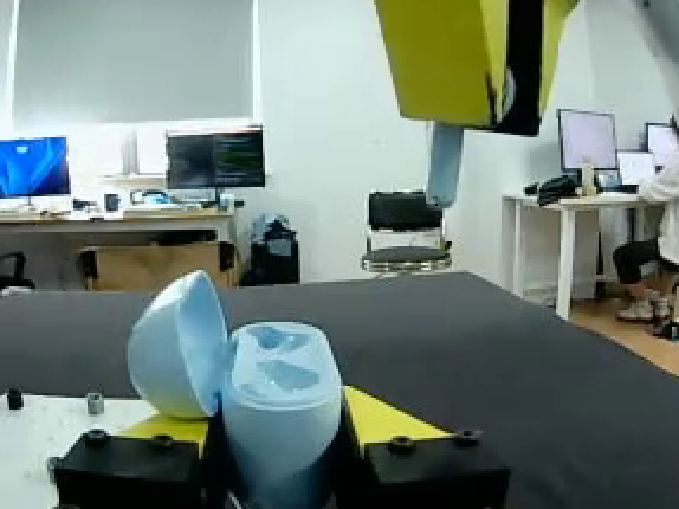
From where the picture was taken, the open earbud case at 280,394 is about 9.6 centimeters away.
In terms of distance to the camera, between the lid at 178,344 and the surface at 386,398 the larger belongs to the surface at 386,398.
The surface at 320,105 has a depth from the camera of 274.8 centimeters.
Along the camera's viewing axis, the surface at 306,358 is 10.7 centimeters out.
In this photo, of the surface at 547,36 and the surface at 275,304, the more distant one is the surface at 275,304.
